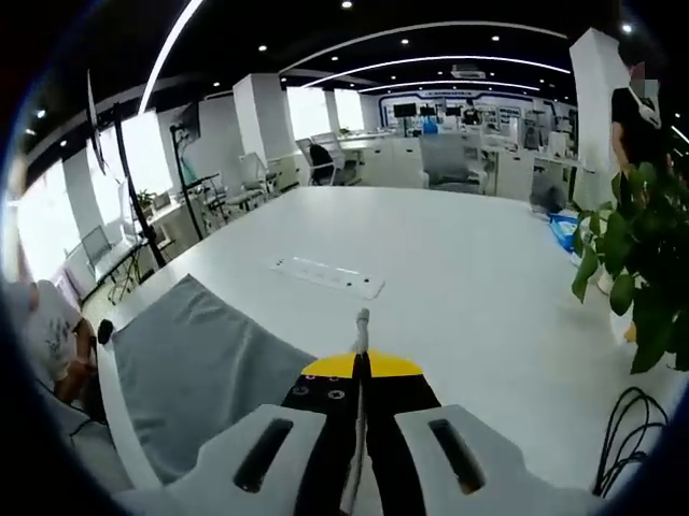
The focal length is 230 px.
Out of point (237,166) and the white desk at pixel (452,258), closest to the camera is the white desk at pixel (452,258).
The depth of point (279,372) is 27.2 cm.
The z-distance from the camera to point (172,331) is 34.1 cm.
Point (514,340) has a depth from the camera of 25.3 cm.
